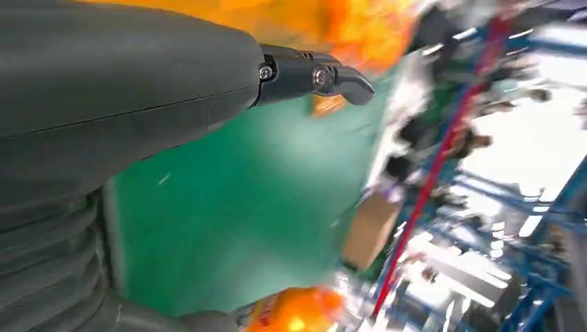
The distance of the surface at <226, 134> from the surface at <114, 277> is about 20.1 centimeters.
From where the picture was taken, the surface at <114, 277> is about 31.5 centimeters away.
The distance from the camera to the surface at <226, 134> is 37.4 centimeters.
